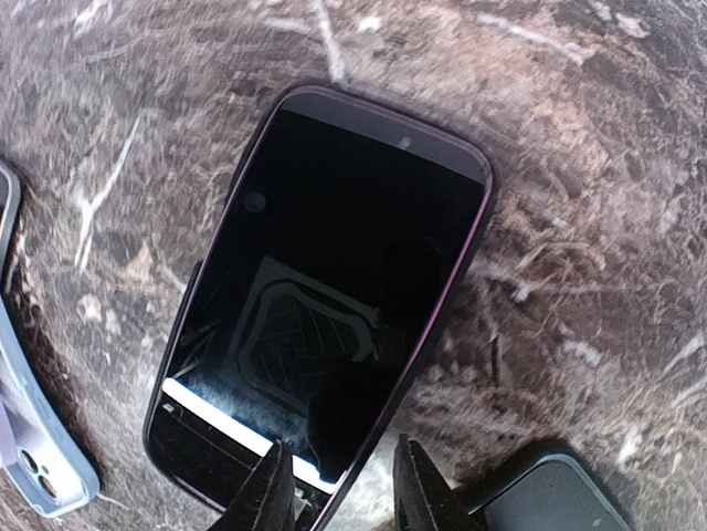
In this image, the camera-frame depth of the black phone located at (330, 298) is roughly 10.8 cm.
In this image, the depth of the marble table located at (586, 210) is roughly 10.7 cm.
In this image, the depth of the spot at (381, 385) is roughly 10.5 cm.
